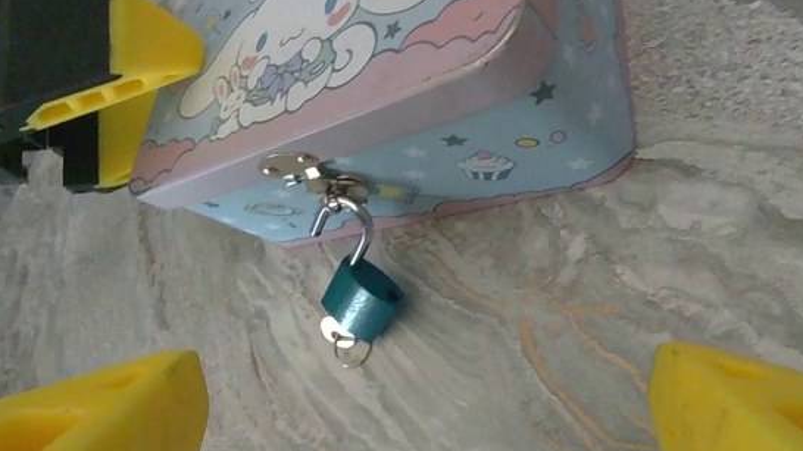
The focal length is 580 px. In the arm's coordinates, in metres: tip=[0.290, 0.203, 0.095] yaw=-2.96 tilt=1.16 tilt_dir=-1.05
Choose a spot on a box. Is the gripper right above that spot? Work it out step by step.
Box: at (411, 24)
Spot straight below the gripper: (620, 433)
Offset right in the picture ≈ -0.004 m
Offset up in the picture ≈ 0.086 m
Picture right, in the arm's axes = (cos(yaw), sin(yaw)) = (cos(-2.96), sin(-2.96)) = (-0.984, -0.181)
Picture up, in the arm's axes = (-sin(yaw), cos(yaw)) = (0.181, -0.984)
Move = offset right × picture right + offset up × picture up = -0.004 × (-0.984, -0.181) + 0.086 × (0.181, -0.984) = (0.020, -0.084) m
Target = tip + move = (0.290, 0.203) + (0.020, -0.084) = (0.310, 0.119) m
Distance to move = √(0.020² + (-0.084)²) = 0.086 m
Lined up (within 0.02 m)? 0.086 ≥ 0.02, so no
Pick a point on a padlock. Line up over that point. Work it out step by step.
Padlock: at (362, 300)
Spot straight below the gripper: (620, 433)
Offset right in the picture ≈ -0.070 m
Offset up in the picture ≈ 0.045 m
Picture right, in the arm's axes = (cos(yaw), sin(yaw)) = (cos(-2.96), sin(-2.96)) = (-0.984, -0.181)
Picture up, in the arm's axes = (-sin(yaw), cos(yaw)) = (0.181, -0.984)
Move = offset right × picture right + offset up × picture up = -0.070 × (-0.984, -0.181) + 0.045 × (0.181, -0.984) = (0.077, -0.032) m
Target = tip + move = (0.290, 0.203) + (0.077, -0.032) = (0.367, 0.171) m
Distance to move = √(0.077² + (-0.032)²) = 0.083 m
Lined up to begin with (within 0.02 m)? 0.083 ≥ 0.02, so no
